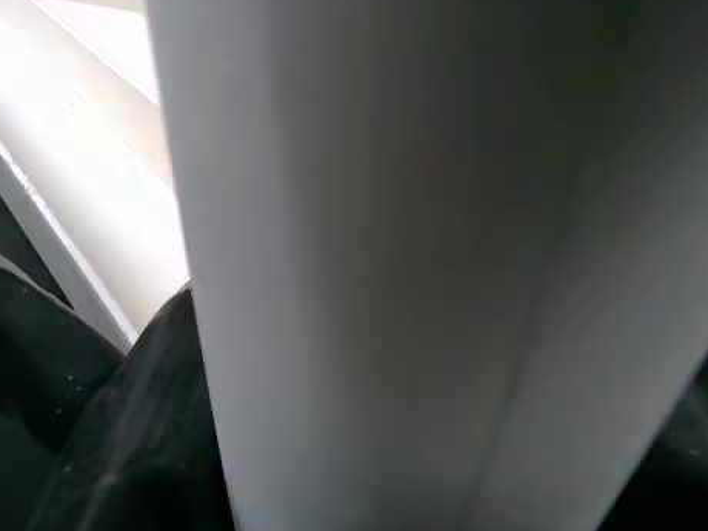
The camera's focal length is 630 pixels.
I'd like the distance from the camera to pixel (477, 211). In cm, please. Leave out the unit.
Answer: 4.8
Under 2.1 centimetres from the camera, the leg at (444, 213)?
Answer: no
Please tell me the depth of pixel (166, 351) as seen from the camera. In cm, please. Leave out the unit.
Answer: 6.4
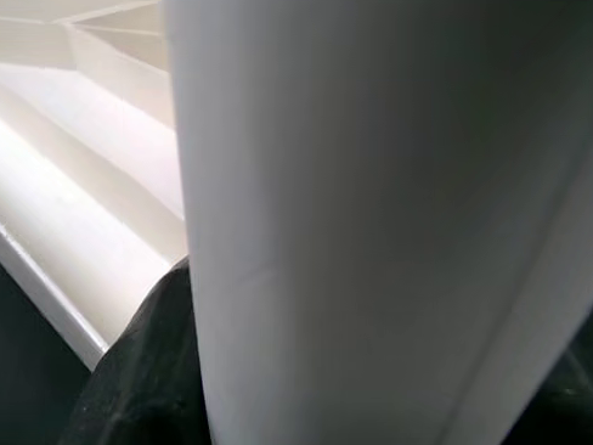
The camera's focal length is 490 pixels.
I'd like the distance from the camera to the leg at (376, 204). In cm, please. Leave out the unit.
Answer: 5.4
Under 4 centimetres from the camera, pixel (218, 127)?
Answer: no
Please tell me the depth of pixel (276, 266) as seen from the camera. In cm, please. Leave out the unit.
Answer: 5.9
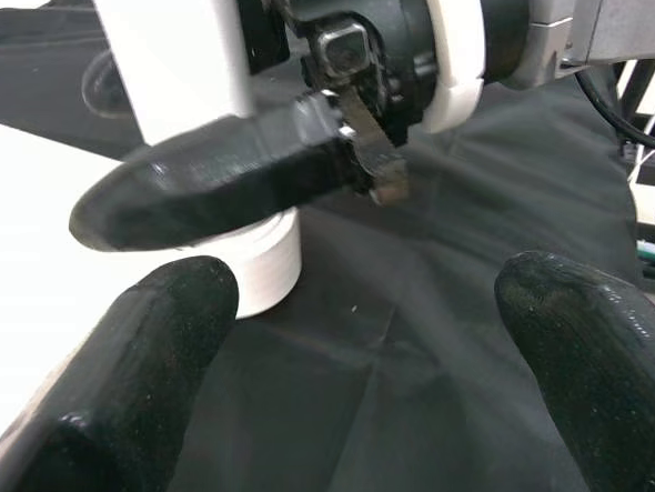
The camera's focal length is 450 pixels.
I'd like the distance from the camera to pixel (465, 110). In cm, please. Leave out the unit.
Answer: 12.0
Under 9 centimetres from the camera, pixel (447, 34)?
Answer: no
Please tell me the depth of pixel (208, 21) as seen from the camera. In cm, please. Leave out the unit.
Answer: 10.2
